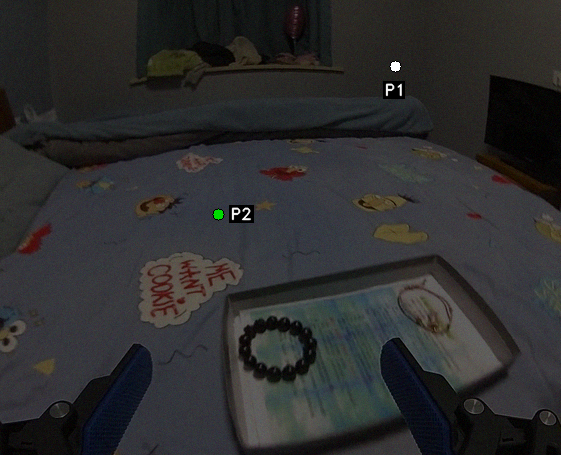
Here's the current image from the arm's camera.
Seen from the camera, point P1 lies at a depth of two thousand two hundred nineteen millimetres.
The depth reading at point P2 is five hundred ninety-nine millimetres.
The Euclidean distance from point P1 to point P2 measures two thousand four hundred seventeen millimetres.
